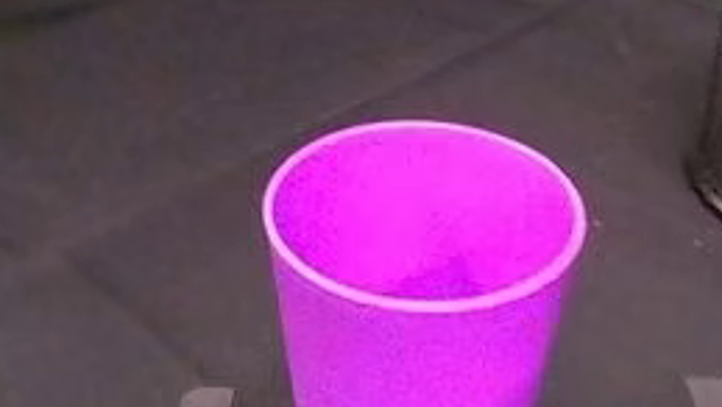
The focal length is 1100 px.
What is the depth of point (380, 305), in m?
0.18
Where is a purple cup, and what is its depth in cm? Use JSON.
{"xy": [427, 238], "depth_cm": 25.2}
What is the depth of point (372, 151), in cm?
23.9
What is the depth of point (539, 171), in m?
0.23
